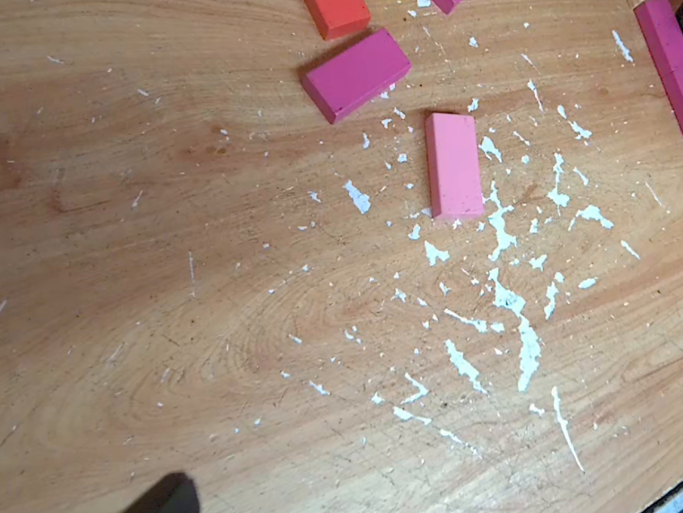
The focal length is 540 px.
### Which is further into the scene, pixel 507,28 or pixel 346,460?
pixel 507,28

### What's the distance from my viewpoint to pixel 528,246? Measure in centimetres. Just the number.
33.8

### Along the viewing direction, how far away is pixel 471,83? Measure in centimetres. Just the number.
34.7

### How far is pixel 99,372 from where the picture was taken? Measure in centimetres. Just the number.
28.2

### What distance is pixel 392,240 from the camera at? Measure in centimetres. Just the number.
32.0

